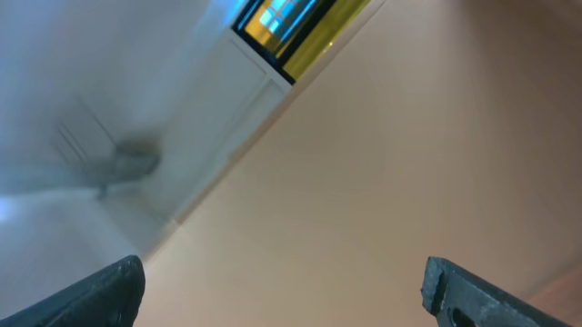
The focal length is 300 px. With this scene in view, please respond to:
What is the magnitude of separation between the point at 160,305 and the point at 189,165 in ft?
6.118

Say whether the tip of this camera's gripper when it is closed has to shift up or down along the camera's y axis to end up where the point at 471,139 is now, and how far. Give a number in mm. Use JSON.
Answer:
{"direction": "up", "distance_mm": 91}

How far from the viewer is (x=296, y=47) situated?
250.6cm

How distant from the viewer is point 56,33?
2014 mm

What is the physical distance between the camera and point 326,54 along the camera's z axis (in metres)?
0.805

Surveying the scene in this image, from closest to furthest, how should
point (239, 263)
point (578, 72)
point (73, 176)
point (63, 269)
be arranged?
point (578, 72), point (239, 263), point (63, 269), point (73, 176)

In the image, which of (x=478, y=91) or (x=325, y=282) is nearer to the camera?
(x=478, y=91)

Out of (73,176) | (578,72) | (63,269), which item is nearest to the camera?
(578,72)

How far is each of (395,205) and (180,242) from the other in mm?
682

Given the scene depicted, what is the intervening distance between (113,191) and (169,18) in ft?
5.501

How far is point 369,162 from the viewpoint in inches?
30.67

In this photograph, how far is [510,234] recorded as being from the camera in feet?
2.268

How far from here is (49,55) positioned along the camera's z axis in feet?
6.843

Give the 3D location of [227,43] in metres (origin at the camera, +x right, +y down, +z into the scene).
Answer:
(-0.517, -1.028, 2.523)

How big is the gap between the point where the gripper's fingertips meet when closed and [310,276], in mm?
803

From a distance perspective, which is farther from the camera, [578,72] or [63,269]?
[63,269]

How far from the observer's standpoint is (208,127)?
103.93 inches

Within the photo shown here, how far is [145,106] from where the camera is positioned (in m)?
2.589

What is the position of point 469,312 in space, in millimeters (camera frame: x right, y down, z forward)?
(47, 39, 75)

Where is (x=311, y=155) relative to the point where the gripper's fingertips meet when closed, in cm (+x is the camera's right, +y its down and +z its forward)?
(6.5, -5.4, 73.1)

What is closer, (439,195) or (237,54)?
(439,195)

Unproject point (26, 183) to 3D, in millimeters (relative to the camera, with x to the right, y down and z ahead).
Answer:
(-2007, 156, 2243)

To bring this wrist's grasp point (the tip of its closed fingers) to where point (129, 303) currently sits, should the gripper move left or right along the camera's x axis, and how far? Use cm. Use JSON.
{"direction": "left", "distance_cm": 4.7}

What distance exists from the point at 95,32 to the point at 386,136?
2.314m

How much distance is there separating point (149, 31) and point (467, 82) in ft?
7.542

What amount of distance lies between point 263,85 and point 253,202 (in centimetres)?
173.3

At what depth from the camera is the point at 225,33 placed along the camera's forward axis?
2.519 meters
